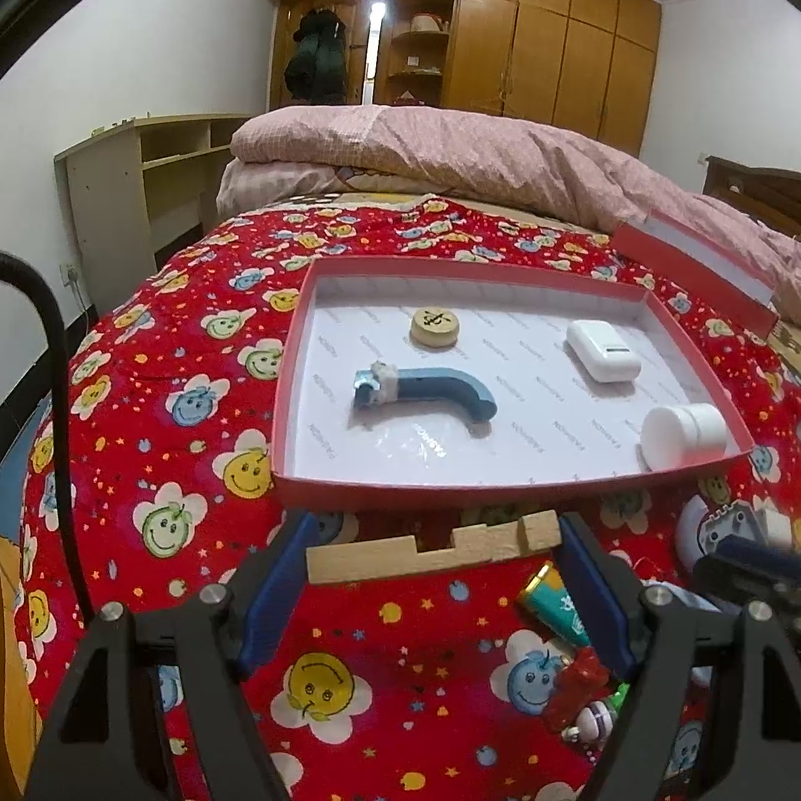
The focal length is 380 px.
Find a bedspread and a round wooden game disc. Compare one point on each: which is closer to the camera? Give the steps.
Bedspread: at (405, 666), depth ≈ 12.7 cm
Round wooden game disc: at (433, 325), depth ≈ 23.5 cm
Comparison: 12.7 < 23.5
Closer: bedspread
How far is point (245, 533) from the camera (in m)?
0.151
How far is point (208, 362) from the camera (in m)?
0.208
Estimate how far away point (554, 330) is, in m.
0.272
